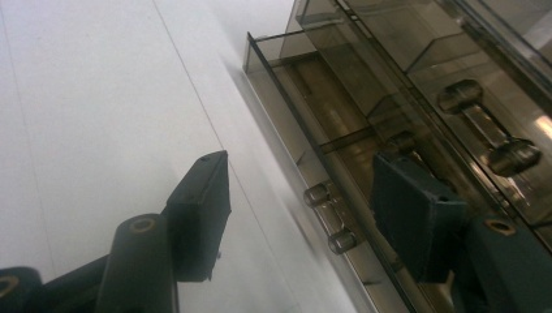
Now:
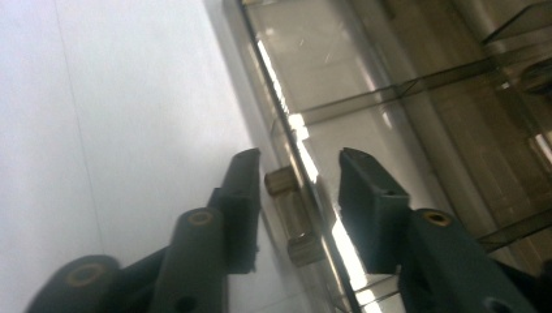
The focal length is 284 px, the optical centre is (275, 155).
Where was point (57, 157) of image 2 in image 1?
[20, 239]
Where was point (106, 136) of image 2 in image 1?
[67, 214]
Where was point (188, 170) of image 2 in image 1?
hidden
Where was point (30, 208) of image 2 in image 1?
out of view
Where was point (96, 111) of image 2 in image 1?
[58, 193]
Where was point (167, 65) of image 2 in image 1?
[122, 148]
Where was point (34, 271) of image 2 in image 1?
out of view
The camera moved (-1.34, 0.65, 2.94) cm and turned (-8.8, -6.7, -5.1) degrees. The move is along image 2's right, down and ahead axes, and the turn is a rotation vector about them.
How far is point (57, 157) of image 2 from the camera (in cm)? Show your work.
Same point in image 1: (20, 239)
Lens distortion: small
Corrected for the turn = (20, 239) rotated by (8.8, 6.7, 5.1) degrees = (76, 169)
Parallax in x = 76 - 57 = 19 px
Pixels from centre = 76 - 275 = -199 px
Depth = (focal length · move right - pixels from centre · move ahead) / parallax = (284 · (-1.34) - (-199) · 2.94) / 19 = (-380.56 - (-585.06)) / 19 = 204.5 / 19 = 10.8 cm
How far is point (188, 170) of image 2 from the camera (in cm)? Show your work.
Same point in image 1: hidden, so can't triangulate
Depth by eye ≈ 11.9 cm
